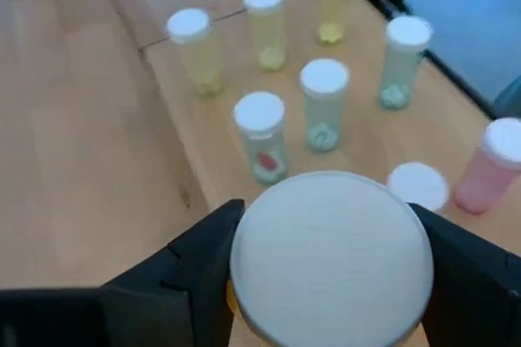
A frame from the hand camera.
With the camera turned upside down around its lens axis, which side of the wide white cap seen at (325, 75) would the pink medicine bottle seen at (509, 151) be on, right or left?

left

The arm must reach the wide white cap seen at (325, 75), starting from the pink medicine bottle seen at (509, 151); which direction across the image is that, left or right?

left

